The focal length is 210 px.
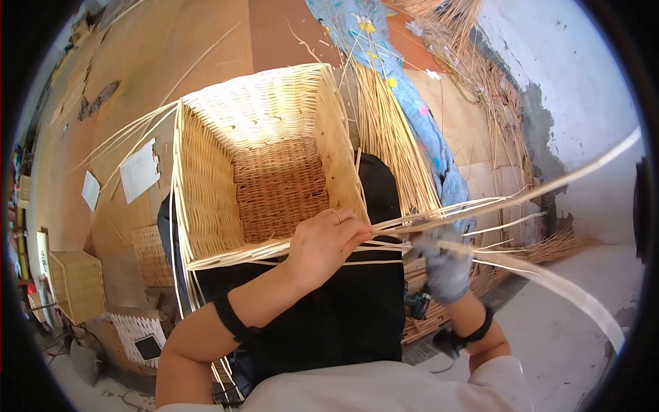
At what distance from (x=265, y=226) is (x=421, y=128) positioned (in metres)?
0.724

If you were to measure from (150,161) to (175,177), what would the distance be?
658mm

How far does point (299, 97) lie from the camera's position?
0.400 meters

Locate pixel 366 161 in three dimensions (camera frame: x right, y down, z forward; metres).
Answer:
(0.073, -0.096, 0.384)

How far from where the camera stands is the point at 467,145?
0.877 m

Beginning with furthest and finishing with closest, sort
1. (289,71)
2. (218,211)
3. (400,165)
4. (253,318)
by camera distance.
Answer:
(400,165)
(218,211)
(289,71)
(253,318)

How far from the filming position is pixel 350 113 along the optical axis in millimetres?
807

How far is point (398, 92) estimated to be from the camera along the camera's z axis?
2.549 feet

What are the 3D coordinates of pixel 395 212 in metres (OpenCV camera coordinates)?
(0.118, 0.000, 0.358)

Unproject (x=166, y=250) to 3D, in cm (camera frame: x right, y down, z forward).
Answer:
(-29.0, 6.9, 29.5)

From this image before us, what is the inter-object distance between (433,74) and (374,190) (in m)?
1.001

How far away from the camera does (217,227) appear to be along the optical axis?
0.389 meters

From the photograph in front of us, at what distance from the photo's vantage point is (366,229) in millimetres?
274

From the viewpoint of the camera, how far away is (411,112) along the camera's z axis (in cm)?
78.0

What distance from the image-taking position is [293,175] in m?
0.587

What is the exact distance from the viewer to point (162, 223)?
0.976 ft

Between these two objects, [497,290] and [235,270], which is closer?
[235,270]

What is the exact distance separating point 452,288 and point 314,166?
0.483 meters

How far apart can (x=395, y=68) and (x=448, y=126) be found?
1.272ft

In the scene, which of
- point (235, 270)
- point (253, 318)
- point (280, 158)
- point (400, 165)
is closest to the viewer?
point (253, 318)

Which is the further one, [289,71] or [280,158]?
[280,158]

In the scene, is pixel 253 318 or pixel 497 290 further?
pixel 497 290

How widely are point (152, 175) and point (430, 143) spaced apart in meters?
1.185
